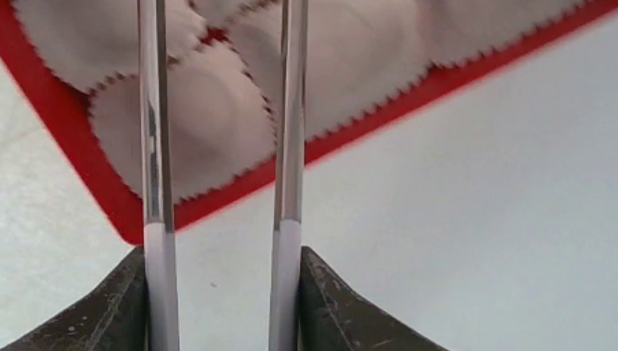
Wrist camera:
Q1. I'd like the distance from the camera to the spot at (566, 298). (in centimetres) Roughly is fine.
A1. 36

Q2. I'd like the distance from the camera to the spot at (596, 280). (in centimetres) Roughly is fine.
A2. 36

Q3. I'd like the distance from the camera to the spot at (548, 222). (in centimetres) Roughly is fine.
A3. 34

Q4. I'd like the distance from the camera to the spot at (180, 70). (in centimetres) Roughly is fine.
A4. 28

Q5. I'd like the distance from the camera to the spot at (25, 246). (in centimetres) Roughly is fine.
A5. 33

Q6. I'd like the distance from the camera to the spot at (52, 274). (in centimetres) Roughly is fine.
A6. 33

